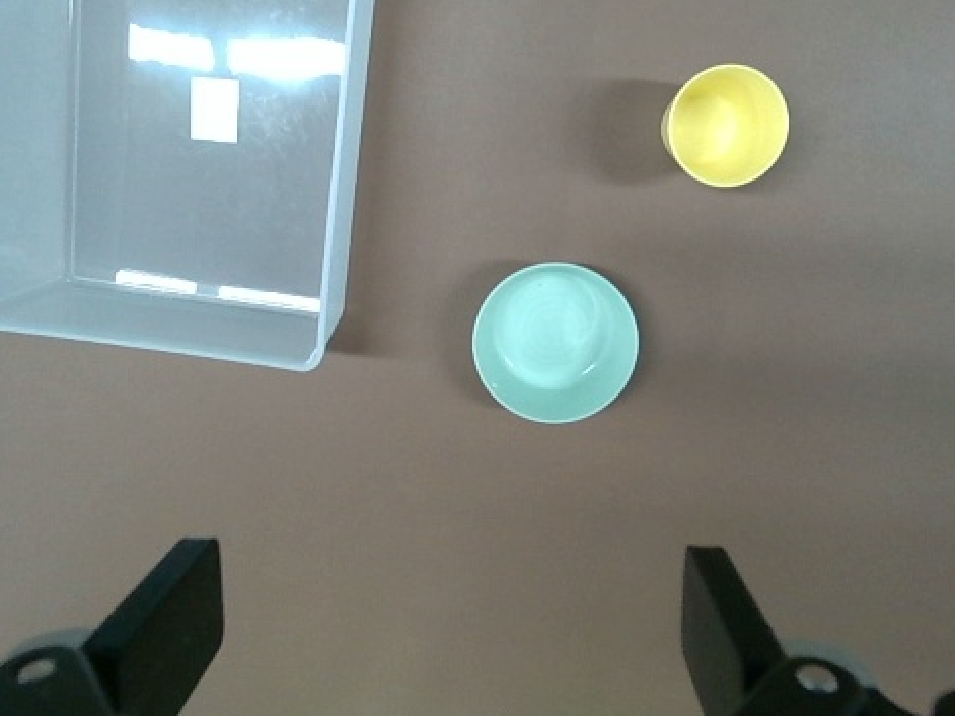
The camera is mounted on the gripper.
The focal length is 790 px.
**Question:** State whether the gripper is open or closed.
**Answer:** It is open.

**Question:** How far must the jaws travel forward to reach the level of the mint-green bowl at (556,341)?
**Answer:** 0.446 m

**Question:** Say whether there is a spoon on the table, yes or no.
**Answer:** No, there is no spoon on the table.

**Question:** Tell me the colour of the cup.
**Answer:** The cup is yellow.

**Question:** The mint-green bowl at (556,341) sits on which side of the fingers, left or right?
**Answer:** Right

